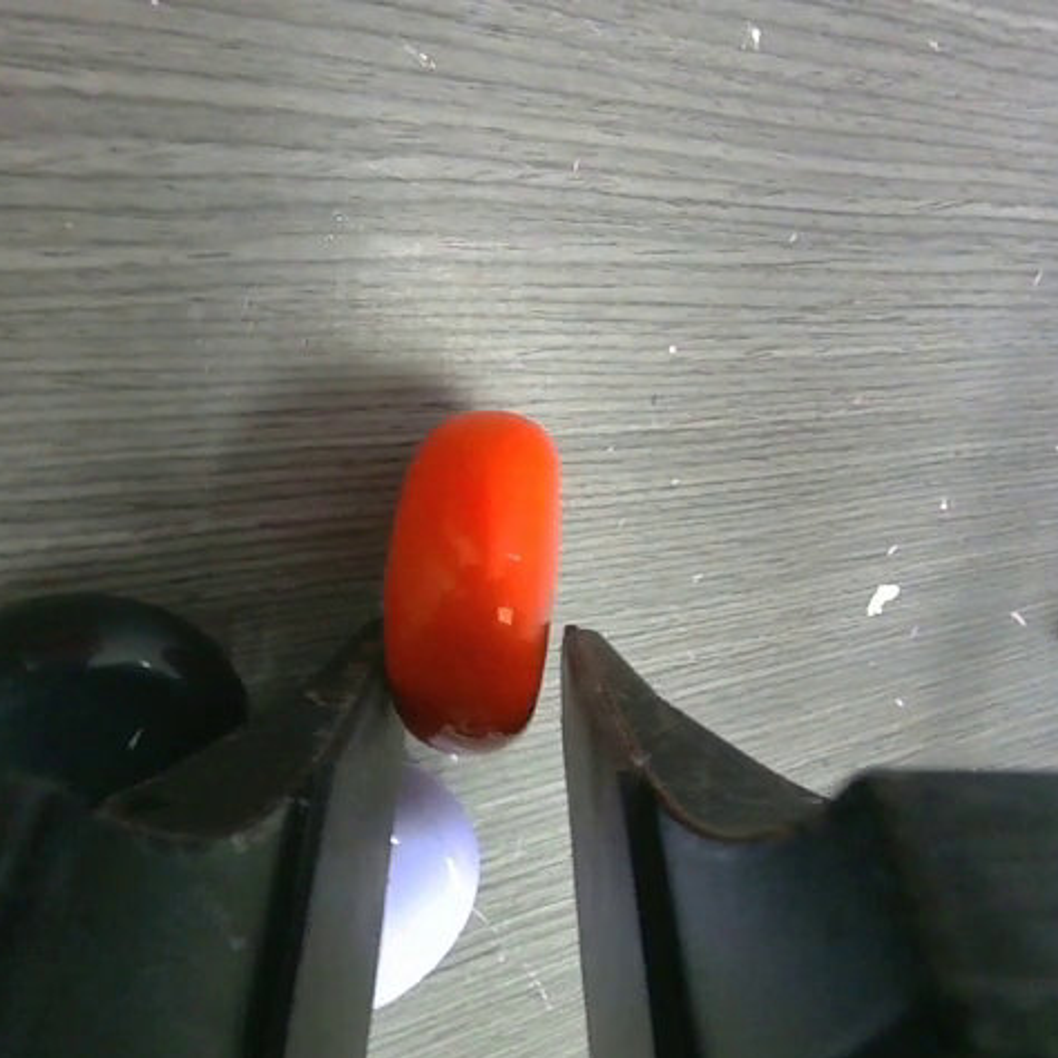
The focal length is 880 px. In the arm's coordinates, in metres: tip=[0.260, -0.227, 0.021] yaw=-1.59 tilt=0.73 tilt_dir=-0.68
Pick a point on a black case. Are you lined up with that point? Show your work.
Black case: at (56, 693)
Where the gripper would land, going straight down: (455, 619)
Offset right in the picture: about -0.064 m
Offset up in the picture: about 0.012 m (as if seen from straight overhead; perspective puts the point's pixel below the landing spot)
Picture right, in the arm's axes = (cos(yaw), sin(yaw)) = (cos(-1.59), sin(-1.59)) = (-0.019, -1.000)
Picture up, in the arm's axes = (-sin(yaw), cos(yaw)) = (1.000, -0.019)
Move = offset right * picture right + offset up * picture up = -0.064 * (-0.019, -1.000) + 0.012 * (1.000, -0.019) = (0.013, 0.064) m
Goal = tip + move = (0.260, -0.227) + (0.013, 0.064) = (0.273, -0.163) m
Distance to move = sqrt(0.013^2 + 0.064^2) = 0.065 m
Lined up (within 0.02 m)? 0.065 >= 0.02, so no
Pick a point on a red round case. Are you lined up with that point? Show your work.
Red round case: at (474, 547)
Where the gripper would land, going straight down: (455, 619)
Offset right in the picture: about -0.016 m (as if seen from straight overhead; perspective puts the point's pixel right of the landing spot)
Offset up in the picture: about 0.029 m
Picture right, in the arm's axes = (cos(yaw), sin(yaw)) = (cos(-1.59), sin(-1.59)) = (-0.019, -1.000)
Picture up, in the arm's axes = (-sin(yaw), cos(yaw)) = (1.000, -0.019)
Move = offset right * picture right + offset up * picture up = -0.016 * (-0.019, -1.000) + 0.029 * (1.000, -0.019) = (0.029, 0.015) m
Goal = tip + move = (0.260, -0.227) + (0.029, 0.015) = (0.289, -0.212) m
Distance to move = sqrt(0.029^2 + 0.015^2) = 0.033 m
Lined up (within 0.02 m)? 0.033 >= 0.02, so no
